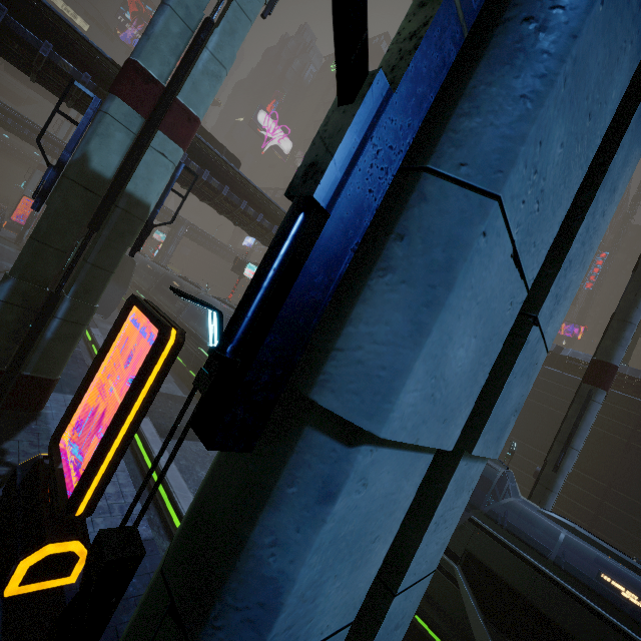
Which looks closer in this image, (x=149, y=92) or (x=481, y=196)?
(x=481, y=196)

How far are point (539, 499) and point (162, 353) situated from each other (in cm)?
1458

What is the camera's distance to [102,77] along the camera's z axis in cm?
1352

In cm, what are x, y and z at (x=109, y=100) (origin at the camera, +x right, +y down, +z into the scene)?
(-561, -585, 852)

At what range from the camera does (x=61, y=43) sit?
12.5 m

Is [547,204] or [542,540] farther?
[542,540]

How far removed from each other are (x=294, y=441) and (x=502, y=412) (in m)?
1.56

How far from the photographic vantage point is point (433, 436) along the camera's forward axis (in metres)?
1.35

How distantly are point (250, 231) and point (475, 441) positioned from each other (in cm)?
2196

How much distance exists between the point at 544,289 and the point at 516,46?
4.24ft

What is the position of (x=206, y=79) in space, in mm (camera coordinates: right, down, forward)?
(-3458, -7328, 9750)

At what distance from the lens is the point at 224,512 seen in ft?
3.95

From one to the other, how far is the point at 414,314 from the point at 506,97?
0.83 meters

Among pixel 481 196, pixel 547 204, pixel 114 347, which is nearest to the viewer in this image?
pixel 481 196

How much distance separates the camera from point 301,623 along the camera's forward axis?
118cm

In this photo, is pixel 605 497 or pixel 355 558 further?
pixel 605 497

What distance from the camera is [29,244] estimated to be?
836cm

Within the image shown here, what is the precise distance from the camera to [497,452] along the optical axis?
2312 mm

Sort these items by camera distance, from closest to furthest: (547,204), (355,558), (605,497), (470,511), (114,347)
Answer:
(355,558)
(547,204)
(114,347)
(470,511)
(605,497)

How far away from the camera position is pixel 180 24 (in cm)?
894

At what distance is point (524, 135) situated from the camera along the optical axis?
109 centimetres

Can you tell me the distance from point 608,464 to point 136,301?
28.5m

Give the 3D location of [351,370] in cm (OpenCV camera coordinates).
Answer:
(10, 17, 107)
